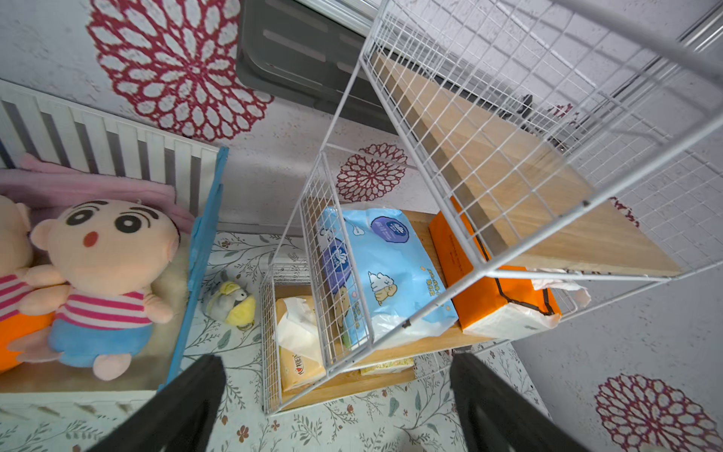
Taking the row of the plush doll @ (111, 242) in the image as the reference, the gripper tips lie below it.
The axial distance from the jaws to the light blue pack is 12 cm.
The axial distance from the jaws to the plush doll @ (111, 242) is 16 cm.
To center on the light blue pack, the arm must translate right.
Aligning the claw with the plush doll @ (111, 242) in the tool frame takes 24 cm left and 4 cm down.
